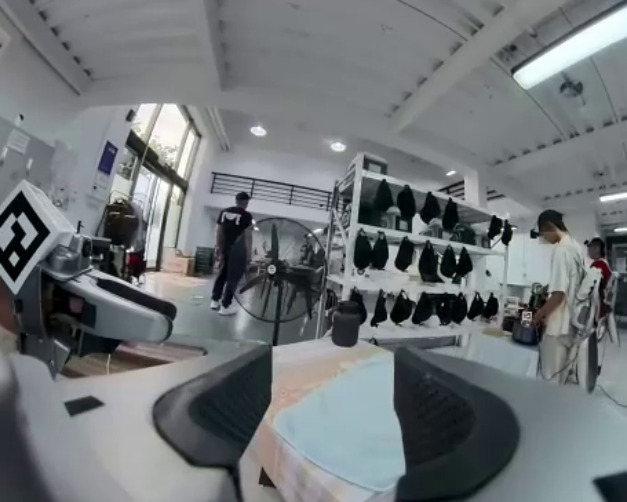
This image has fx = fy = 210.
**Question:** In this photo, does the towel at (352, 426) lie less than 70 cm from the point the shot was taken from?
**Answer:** Yes

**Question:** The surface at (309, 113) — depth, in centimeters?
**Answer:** Roughly 194.4 cm

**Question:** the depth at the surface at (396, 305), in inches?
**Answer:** Roughly 58.9 in

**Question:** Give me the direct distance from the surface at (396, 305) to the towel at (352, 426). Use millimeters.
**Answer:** Roughly 1202 mm

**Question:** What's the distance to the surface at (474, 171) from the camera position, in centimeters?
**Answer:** Roughly 238.6 cm

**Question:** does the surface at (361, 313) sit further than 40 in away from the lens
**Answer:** Yes

